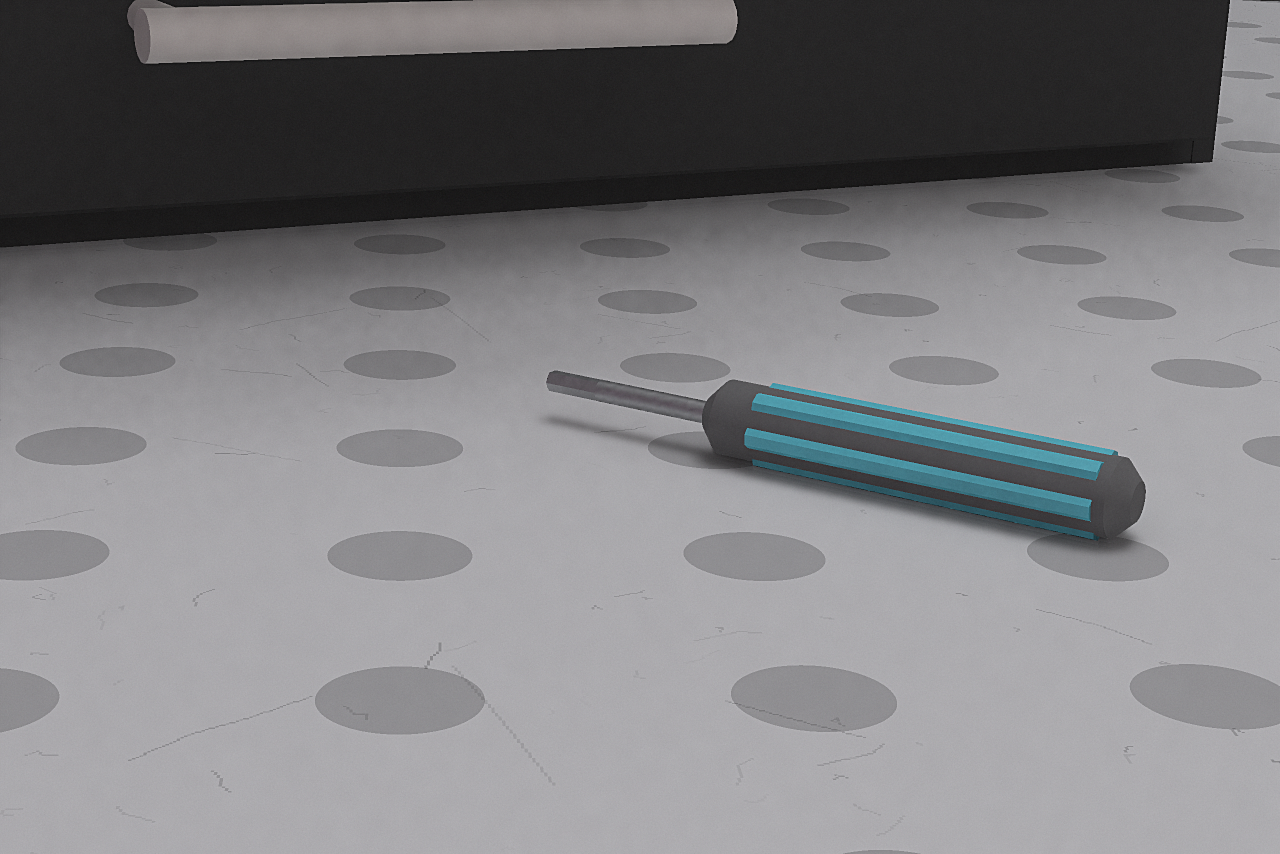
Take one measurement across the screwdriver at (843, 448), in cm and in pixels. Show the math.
Actual span ≈ 1.4 cm
Edges: (837, 483), (853, 399)
Span in the image = √((853 − 837)² + (483 − 399)²) = 86 px
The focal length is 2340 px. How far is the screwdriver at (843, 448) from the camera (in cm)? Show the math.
Distance from the camera = focal length × actual span ÷ span in the image = 2340 × 1.4 ÷ 86 = 38.1 cm
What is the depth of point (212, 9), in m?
0.470
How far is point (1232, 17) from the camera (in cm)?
102.3
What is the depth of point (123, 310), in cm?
45.8
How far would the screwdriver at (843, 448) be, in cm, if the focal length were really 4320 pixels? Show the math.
Distance from the camera = focal length × actual span ÷ span in the image = 4320 × 1.4 ÷ 86 = 70.3 cm
